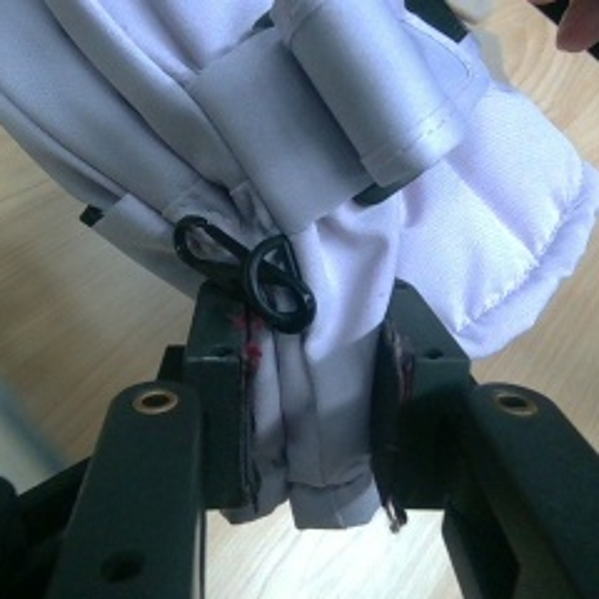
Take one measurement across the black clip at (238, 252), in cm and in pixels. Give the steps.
True size ~ 2.6 cm
Endpoints: (191, 218), (316, 309)
Apparent size = sqrt((316 - 191)**2 + (309 - 218)**2) = 155 px
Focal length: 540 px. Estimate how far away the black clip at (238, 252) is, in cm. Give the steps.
Depth = focal length * true size / apparent size = 540 * 2.6 / 155 = 9.1 cm
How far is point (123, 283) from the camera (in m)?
0.254
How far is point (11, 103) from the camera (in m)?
0.094
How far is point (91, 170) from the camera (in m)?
0.097
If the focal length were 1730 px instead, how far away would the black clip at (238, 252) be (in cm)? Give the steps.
Depth = focal length * true size / apparent size = 1730 * 2.6 / 155 = 29.0 cm
